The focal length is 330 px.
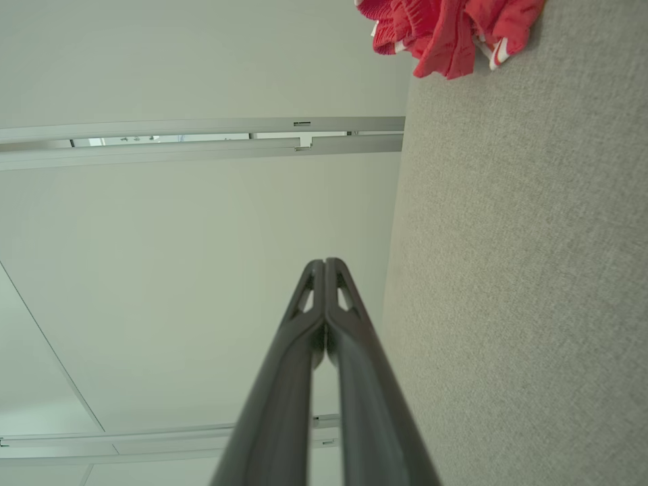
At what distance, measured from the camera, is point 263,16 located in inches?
22.79

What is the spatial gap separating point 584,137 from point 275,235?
0.693 meters

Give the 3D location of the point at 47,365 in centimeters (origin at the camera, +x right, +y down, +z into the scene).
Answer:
(-81.9, 36.4, 94.9)

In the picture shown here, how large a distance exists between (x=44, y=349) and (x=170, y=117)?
31.11 inches

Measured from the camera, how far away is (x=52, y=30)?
1.804 feet

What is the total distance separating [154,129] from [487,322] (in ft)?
2.200

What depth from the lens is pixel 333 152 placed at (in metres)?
0.713

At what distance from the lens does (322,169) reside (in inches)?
28.87

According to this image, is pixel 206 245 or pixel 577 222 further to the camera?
pixel 206 245

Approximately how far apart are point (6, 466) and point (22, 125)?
1.376m

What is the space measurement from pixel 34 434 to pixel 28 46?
4.160 feet

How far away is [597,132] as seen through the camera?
0.145 m

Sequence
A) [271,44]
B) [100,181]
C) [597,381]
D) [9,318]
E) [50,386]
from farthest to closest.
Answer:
[50,386], [9,318], [100,181], [271,44], [597,381]

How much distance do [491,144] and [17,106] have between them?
2.720 ft

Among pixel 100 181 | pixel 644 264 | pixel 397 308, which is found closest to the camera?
pixel 644 264

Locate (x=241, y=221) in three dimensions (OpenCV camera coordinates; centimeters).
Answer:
(-19.1, -5.2, 77.6)

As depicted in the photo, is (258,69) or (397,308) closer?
(397,308)

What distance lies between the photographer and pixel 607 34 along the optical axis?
0.136m

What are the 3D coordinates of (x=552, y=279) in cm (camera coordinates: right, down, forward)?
(11.9, 1.9, 17.6)

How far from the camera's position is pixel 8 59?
56.4 centimetres

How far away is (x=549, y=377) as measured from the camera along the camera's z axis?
18.1 centimetres

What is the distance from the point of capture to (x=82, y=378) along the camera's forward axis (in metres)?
0.992

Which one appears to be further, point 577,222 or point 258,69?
point 258,69
